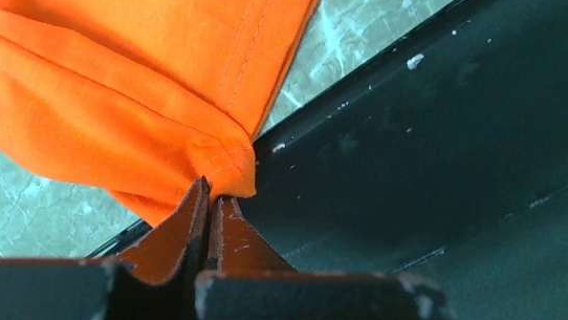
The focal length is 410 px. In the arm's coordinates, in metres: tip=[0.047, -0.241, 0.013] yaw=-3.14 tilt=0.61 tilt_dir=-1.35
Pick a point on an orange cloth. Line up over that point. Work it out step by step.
Orange cloth: pixel (108, 32)
Where the gripper would land: (216, 188)
Error right in the image: about -0.039 m
Error up in the image: about 0.055 m
Image right, in the arm's axes = (cos(yaw), sin(yaw)) = (cos(-3.14), sin(-3.14)) = (-1.000, -0.002)
Image up, in the arm's axes = (-sin(yaw), cos(yaw)) = (0.002, -1.000)
Move = error right * image right + error up * image up = -0.039 * (-1.000, -0.002) + 0.055 * (0.002, -1.000) = (0.039, -0.055) m
Goal = tip + move = (0.047, -0.241) + (0.039, -0.055) = (0.086, -0.296) m
Distance to move = sqrt(0.039^2 + (-0.055)^2) = 0.067 m
Lined up already (within 0.02 m)? 0.067 >= 0.02, so no
